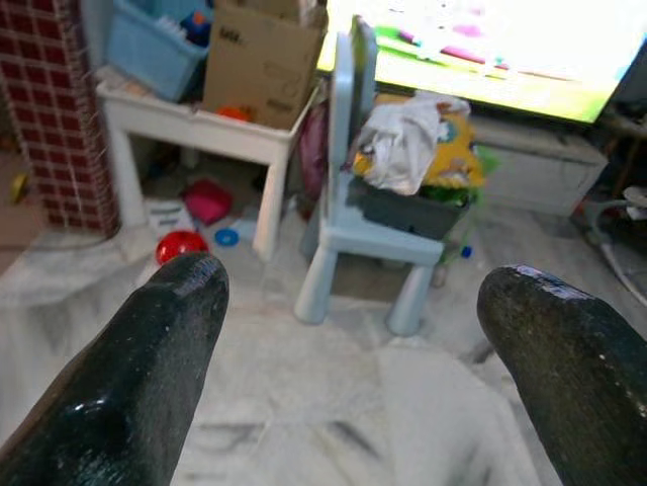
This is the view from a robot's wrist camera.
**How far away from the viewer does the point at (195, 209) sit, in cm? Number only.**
124.6

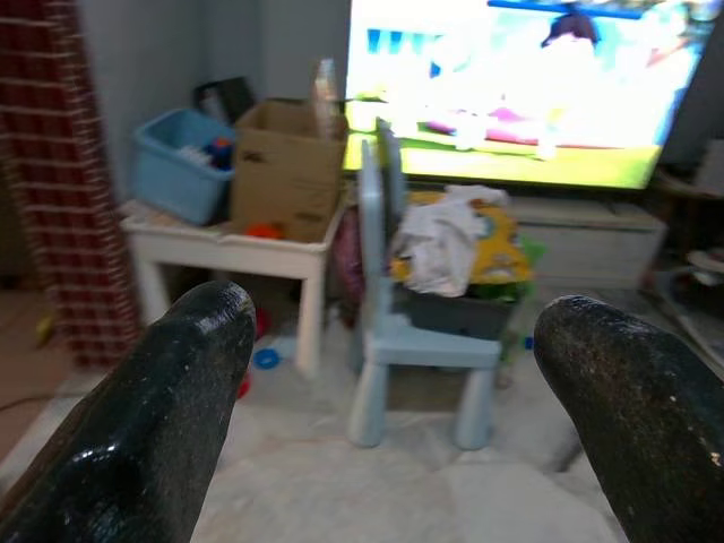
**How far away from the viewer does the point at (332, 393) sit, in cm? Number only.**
119.1

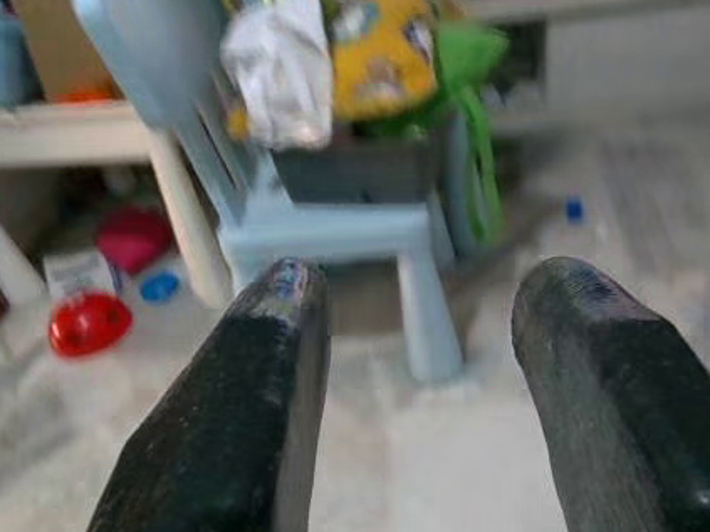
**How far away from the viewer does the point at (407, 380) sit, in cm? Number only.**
104.2

